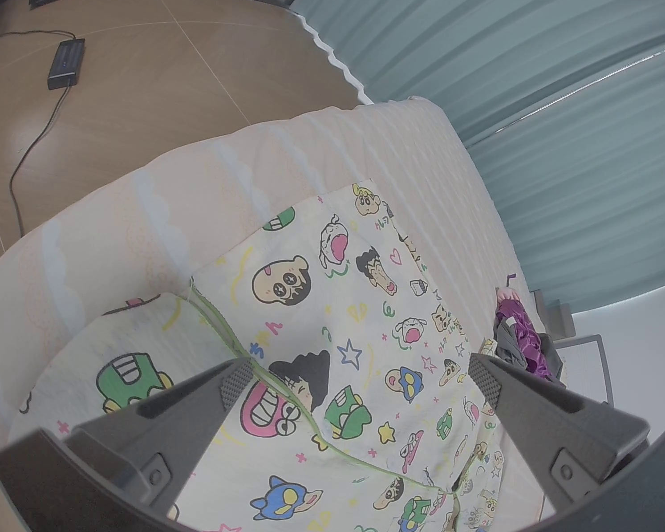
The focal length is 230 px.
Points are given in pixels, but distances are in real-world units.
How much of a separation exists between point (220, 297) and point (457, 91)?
1.587m

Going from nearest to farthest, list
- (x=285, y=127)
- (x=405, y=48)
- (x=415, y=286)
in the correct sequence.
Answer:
(x=285, y=127) → (x=415, y=286) → (x=405, y=48)

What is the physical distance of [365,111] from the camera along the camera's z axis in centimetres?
38.7

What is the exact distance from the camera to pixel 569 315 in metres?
1.373

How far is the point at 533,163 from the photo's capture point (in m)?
1.001

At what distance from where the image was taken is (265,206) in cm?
19.0

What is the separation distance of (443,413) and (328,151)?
0.372m

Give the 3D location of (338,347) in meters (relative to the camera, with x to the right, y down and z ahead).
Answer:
(0.004, 0.070, 0.195)

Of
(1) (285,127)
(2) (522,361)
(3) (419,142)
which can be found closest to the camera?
(1) (285,127)

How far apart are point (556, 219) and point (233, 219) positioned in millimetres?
1839

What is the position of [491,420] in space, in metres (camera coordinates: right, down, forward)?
(0.279, 0.291, 0.319)

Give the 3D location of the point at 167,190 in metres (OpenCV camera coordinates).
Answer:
(-0.122, -0.053, 0.146)

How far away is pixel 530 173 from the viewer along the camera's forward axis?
104.6 cm

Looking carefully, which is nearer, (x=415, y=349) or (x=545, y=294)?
(x=415, y=349)

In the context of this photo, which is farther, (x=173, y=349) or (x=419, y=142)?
(x=419, y=142)

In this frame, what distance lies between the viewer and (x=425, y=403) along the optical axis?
24.2 cm

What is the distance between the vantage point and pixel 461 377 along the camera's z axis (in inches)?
12.26

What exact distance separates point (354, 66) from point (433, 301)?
171.1 centimetres

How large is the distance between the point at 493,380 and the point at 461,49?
163.4 centimetres

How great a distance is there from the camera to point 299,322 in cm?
17.3

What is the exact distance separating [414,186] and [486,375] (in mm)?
384

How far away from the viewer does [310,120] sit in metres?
0.274

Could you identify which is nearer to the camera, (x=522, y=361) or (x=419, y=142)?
(x=522, y=361)
